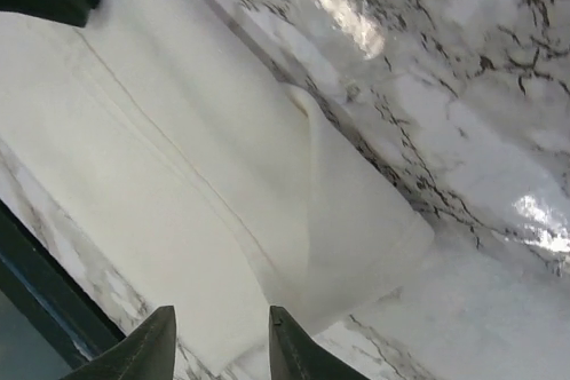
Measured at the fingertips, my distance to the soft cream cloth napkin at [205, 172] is 0.094 m.
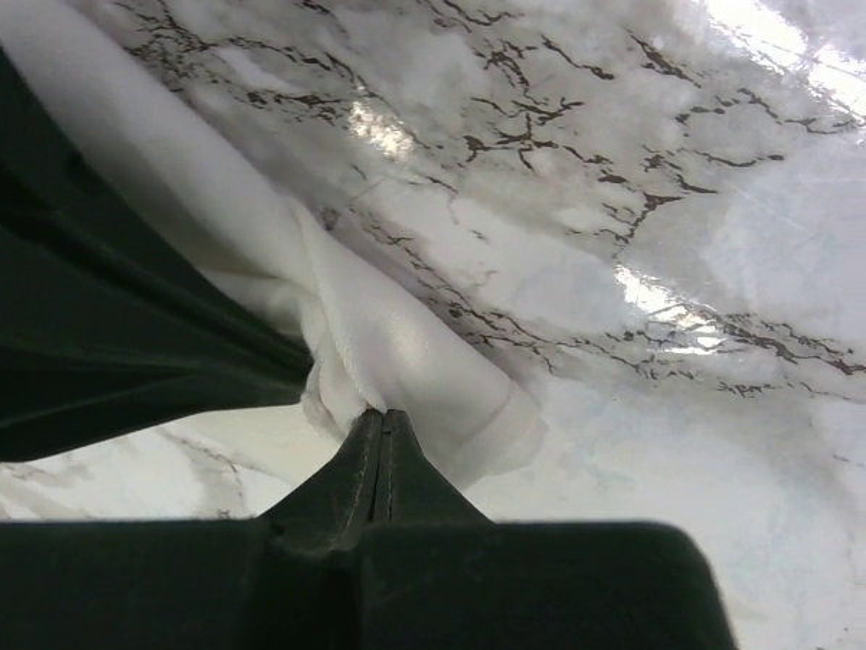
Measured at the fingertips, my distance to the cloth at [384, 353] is 0.020 m.
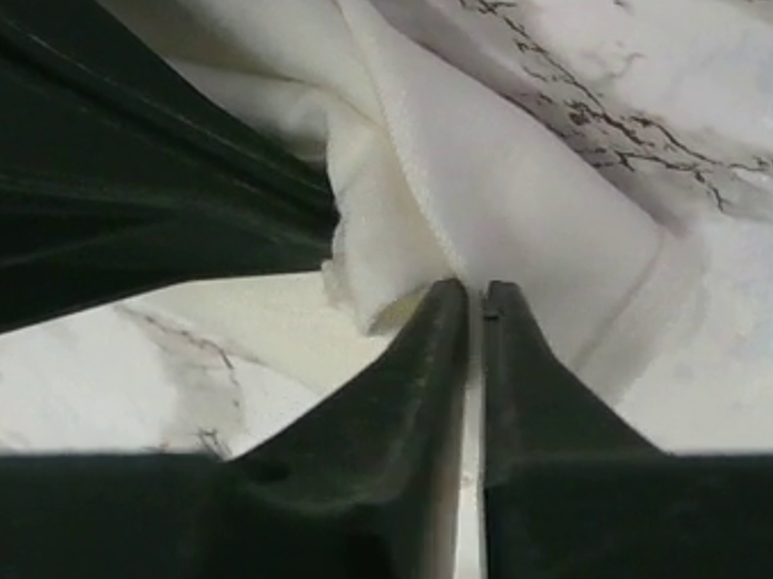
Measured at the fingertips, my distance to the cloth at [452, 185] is 0.020 m.
